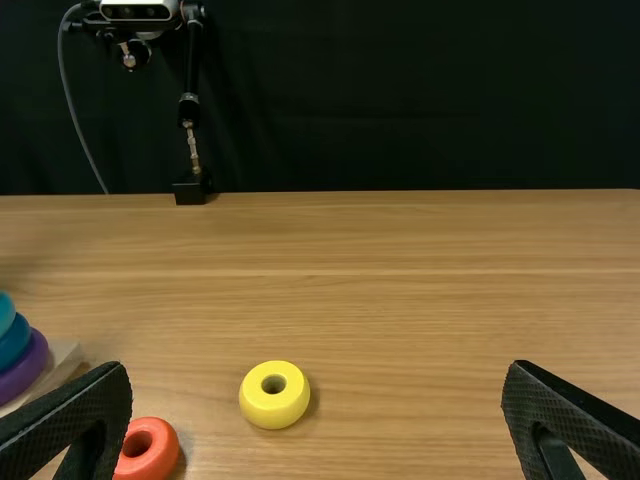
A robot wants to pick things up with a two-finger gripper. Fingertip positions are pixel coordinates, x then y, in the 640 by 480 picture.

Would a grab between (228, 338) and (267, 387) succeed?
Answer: No

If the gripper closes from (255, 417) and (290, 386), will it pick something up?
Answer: No

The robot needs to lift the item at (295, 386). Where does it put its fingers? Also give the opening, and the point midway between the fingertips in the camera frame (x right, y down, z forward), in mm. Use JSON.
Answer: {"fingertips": [[226, 410], [325, 393]], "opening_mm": 70, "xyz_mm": [-26, 113, 274]}

